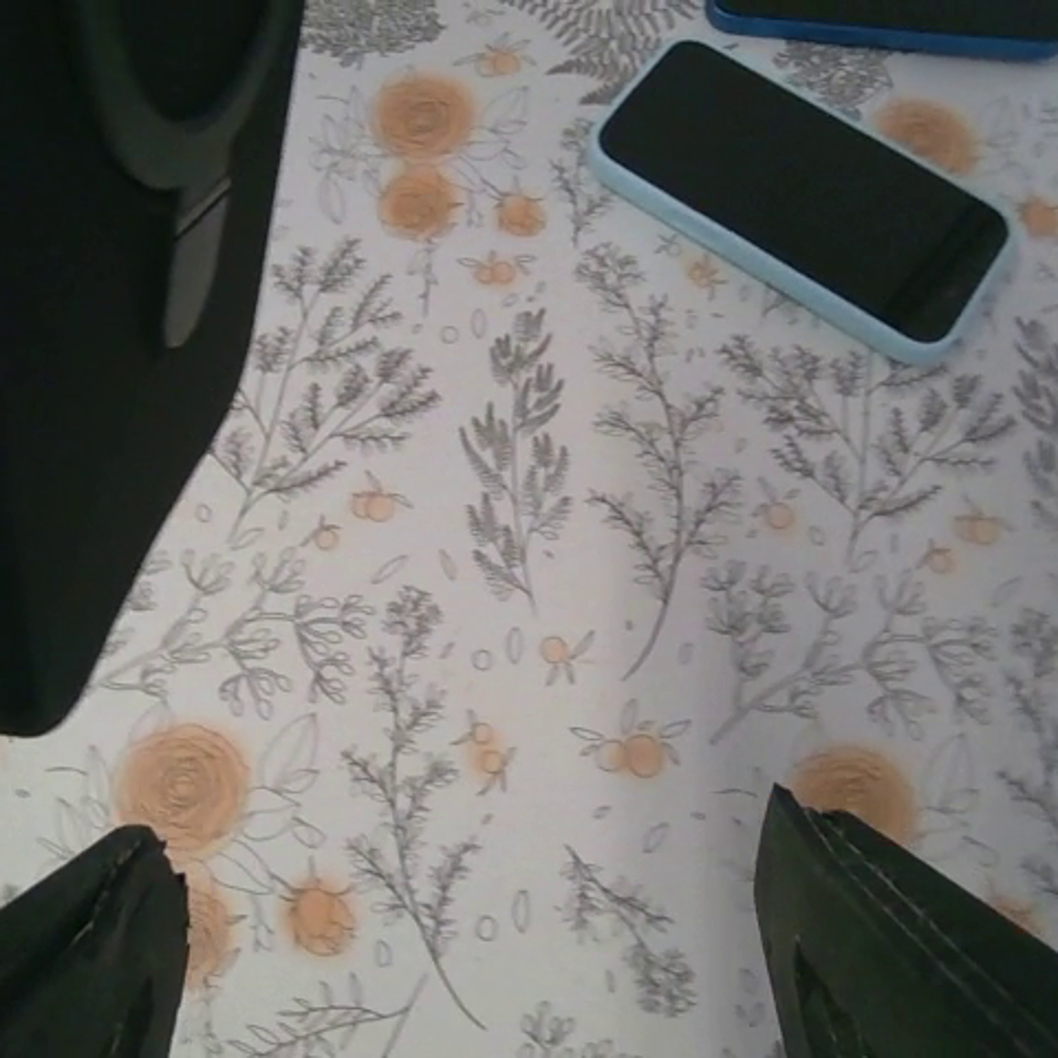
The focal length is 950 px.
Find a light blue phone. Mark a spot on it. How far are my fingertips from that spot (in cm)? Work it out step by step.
Where the fingertips would meet: at (490, 874), depth ≈ 9.5 cm
Light blue phone: at (807, 195), depth ≈ 34.4 cm
Forward = object depth - fingertip depth = 34.4 - 9.5 = 24.9 cm
Right of the fingertips ≈ 12.1 cm
Down from the fingertips ≈ -15.9 cm
Straight-line distance = sqrt(forward^2 + right^2 + down^2) = sqrt(24.9^2 + 12.1^2 + (-15.9)^2) = 31.9 cm
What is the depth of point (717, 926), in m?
0.276
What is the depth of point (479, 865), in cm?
28.0
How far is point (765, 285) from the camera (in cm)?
34.5
